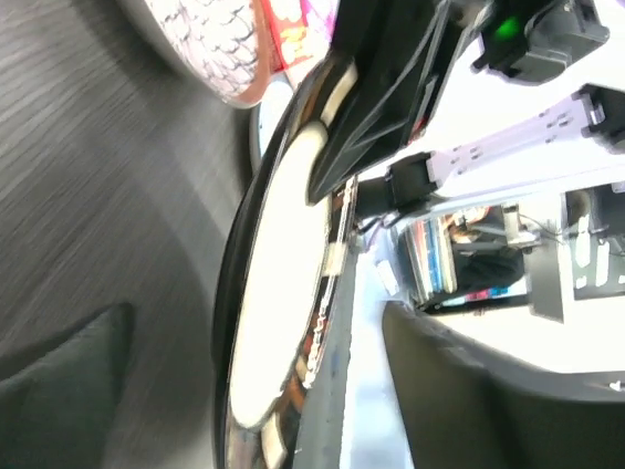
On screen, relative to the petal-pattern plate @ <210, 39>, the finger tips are lower.
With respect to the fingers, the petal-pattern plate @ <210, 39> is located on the left.
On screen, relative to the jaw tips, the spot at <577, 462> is lower.
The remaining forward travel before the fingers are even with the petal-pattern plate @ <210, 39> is 26cm.
